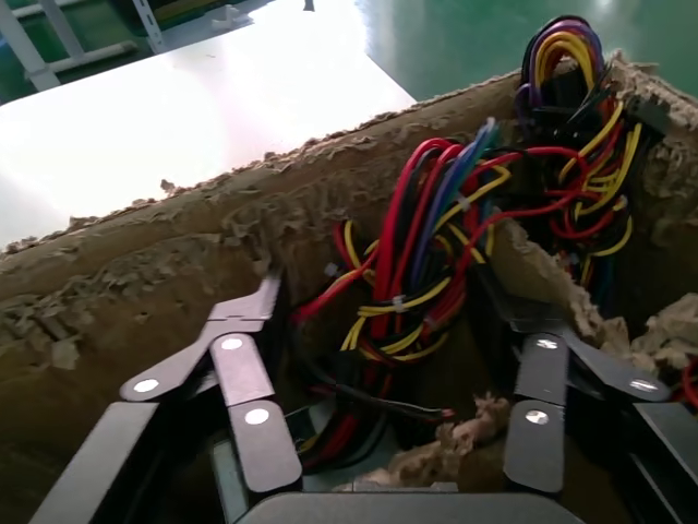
Check whether the distance from the camera to pixel (521, 155) exceeds 80mm. (Y/N)
Y.
Given pixel (280, 438) and pixel (603, 288), return the one farther from the camera.
Pixel (603, 288).
I'd like to know the distance between pixel (541, 424) and pixel (69, 194).
673mm.
Which object has the greater depth, pixel (84, 33) or pixel (669, 36)?
Pixel (84, 33).
What's the z-distance of pixel (541, 424) from the camera?
85mm.
In the actual world, pixel (521, 155) is how far from pixel (280, 438)?
131mm.
Checking: how far is pixel (69, 194) from my camera right now?
615mm.
